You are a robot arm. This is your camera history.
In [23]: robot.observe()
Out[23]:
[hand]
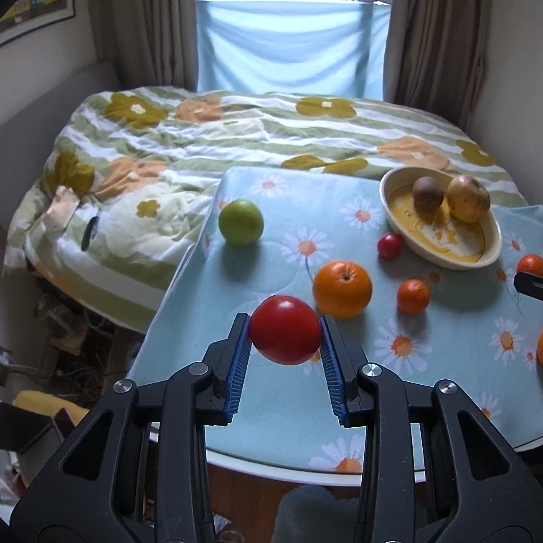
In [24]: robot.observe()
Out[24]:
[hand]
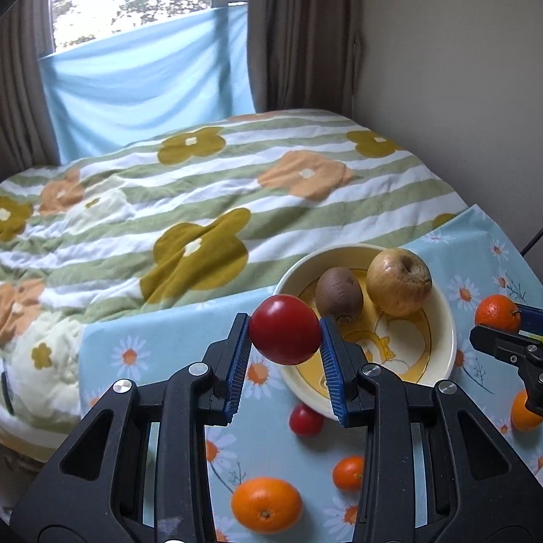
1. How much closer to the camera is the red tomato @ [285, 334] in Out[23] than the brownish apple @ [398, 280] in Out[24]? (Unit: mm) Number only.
128
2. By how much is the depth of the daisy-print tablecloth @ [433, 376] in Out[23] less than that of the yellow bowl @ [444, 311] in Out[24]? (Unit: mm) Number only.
41
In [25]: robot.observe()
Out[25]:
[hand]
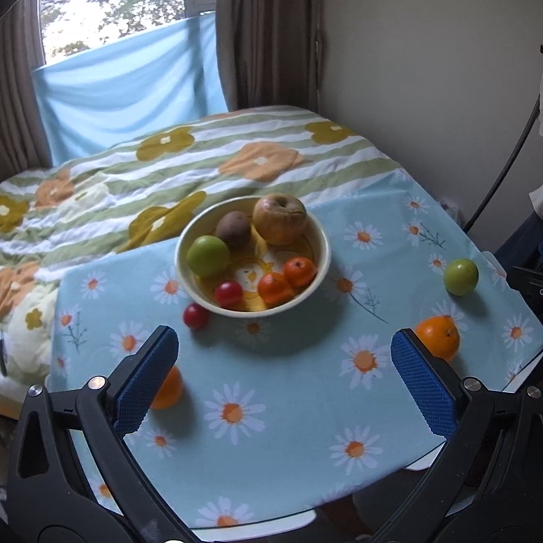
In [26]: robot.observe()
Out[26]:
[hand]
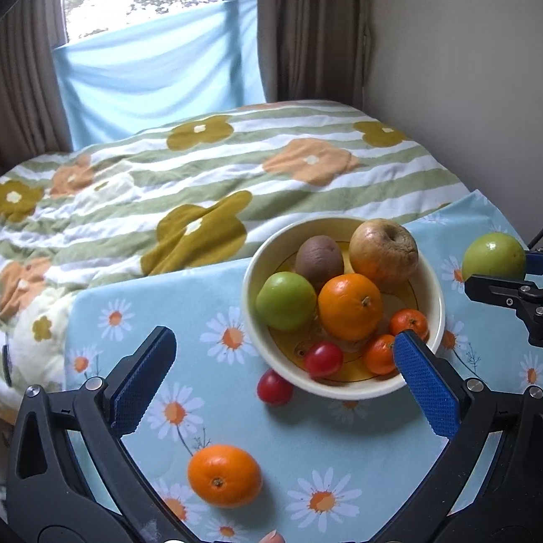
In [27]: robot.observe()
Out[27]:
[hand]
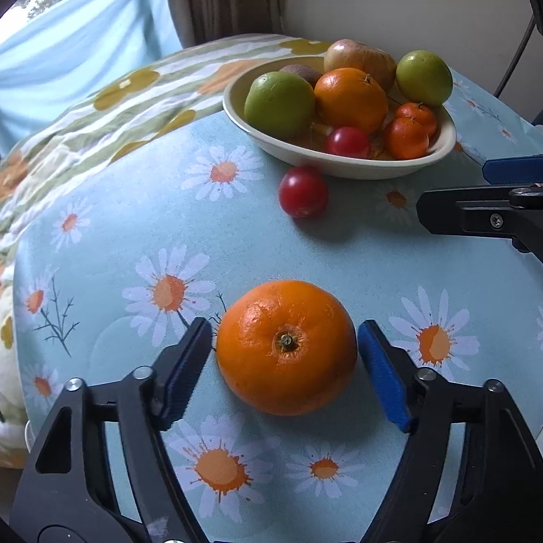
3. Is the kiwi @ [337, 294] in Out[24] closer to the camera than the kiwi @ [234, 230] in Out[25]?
yes
